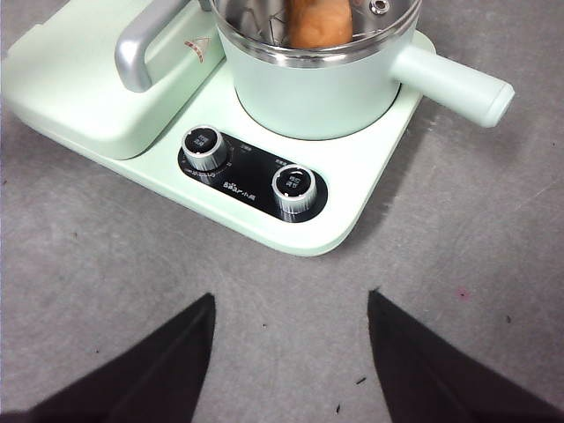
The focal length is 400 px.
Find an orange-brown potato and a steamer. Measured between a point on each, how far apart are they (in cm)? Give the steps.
Orange-brown potato: at (318, 22), depth ≈ 29.2 cm
Steamer: at (318, 87), depth ≈ 28.1 cm
Gap across the image ≈ 5.1 cm
Depth gap = 29.2 - 28.1 = 1.1 cm
Total distance = √(gap across the image² + depth gap²) = √(5.1² + 1.1²) = 5.2 cm
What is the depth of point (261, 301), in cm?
33.5
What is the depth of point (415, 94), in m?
0.35
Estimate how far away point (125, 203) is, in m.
0.39
